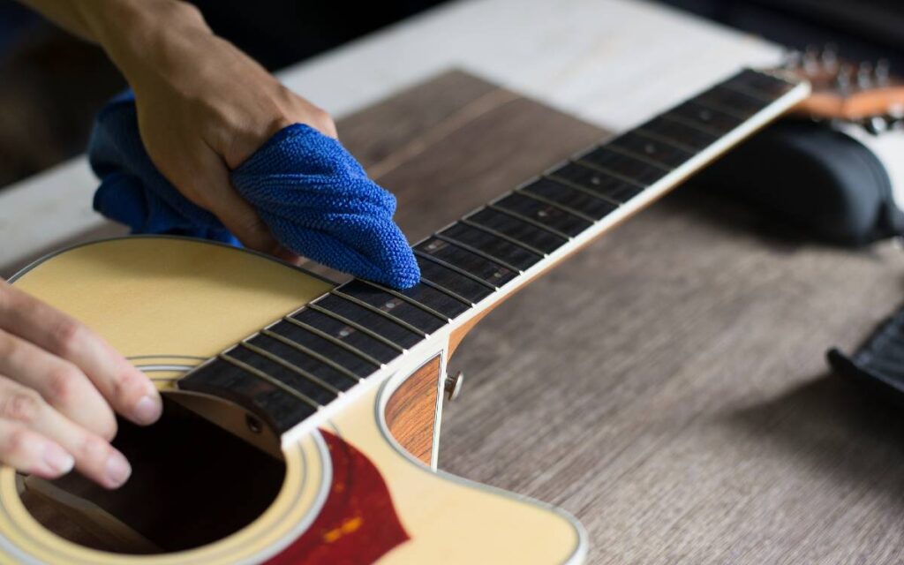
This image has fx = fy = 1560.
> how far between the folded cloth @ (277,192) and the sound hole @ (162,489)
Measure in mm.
147 mm
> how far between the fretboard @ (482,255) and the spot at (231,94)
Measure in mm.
146 mm
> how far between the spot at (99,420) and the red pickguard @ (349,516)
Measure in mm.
113 mm
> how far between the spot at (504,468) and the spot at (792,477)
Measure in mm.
143 mm
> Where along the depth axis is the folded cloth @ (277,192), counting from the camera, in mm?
733 mm
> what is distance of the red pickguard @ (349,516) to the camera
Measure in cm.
61.4 cm
